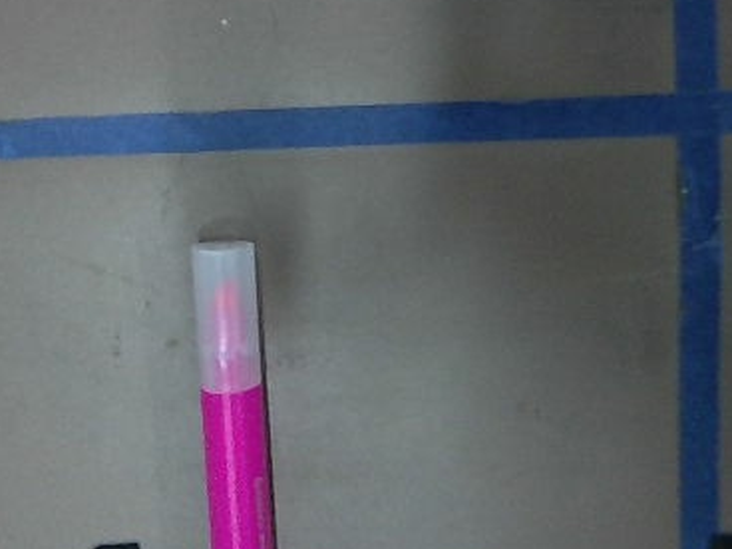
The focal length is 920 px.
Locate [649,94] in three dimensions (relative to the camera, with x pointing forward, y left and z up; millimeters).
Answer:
(221, -68, 43)

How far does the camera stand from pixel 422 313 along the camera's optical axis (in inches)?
9.22

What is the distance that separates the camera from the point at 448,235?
230 mm

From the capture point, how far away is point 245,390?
229mm

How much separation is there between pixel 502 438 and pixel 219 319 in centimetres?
7.9

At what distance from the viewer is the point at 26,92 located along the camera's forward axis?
22.6cm

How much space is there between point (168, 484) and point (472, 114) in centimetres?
12.5

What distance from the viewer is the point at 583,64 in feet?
0.723

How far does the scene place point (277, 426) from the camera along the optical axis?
0.242 m

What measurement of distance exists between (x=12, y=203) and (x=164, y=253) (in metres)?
0.040

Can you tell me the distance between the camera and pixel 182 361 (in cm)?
23.9

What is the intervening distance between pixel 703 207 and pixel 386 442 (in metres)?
0.099

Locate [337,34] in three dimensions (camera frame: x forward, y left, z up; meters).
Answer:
(0.221, 0.007, 0.058)

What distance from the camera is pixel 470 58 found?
221 millimetres

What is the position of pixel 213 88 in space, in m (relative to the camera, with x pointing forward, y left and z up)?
(0.224, 0.037, 0.046)

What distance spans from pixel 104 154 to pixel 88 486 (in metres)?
0.089

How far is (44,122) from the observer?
0.745 feet

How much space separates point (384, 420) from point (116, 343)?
72 mm
